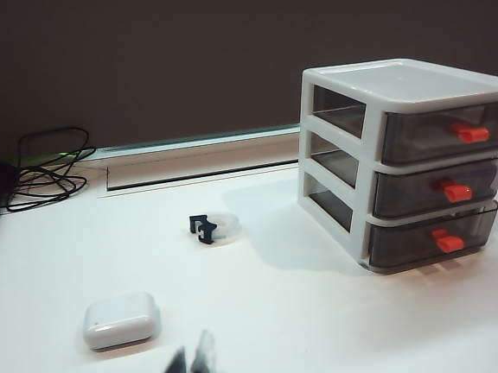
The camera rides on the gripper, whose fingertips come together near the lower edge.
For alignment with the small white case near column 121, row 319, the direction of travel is left.
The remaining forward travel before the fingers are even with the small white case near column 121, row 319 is 15.9 cm.
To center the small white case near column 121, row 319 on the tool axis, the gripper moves 7.5 cm to the left and 14.3 cm down.
